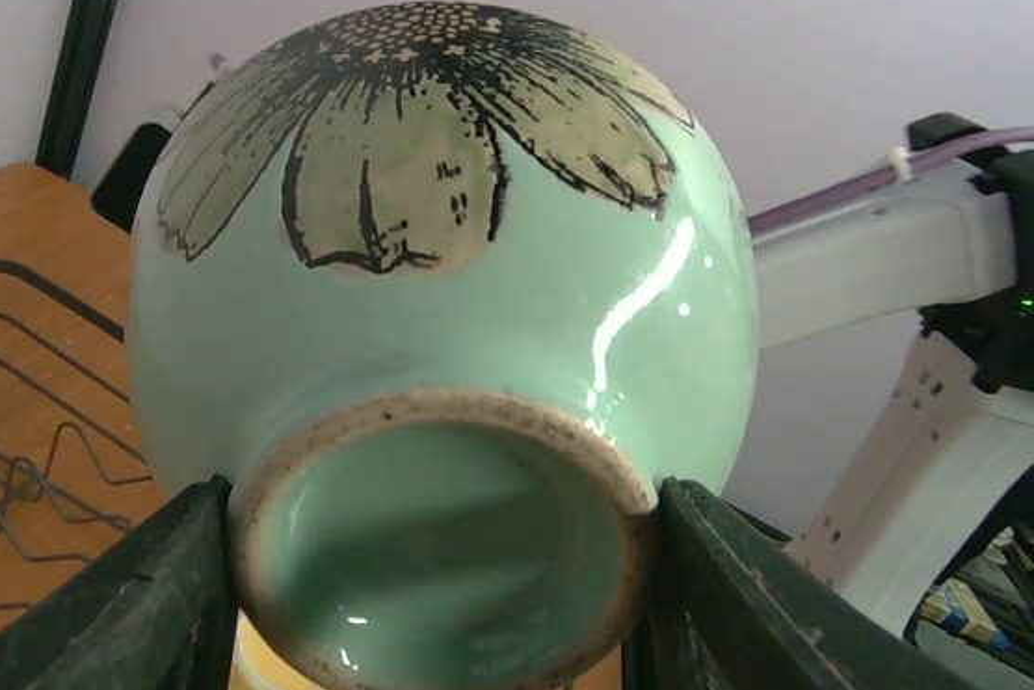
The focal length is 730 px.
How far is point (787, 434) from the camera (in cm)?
73.9
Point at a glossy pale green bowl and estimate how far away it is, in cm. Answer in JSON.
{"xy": [445, 313], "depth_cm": 8.4}
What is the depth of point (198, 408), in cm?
9.6
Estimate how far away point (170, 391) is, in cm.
10.0
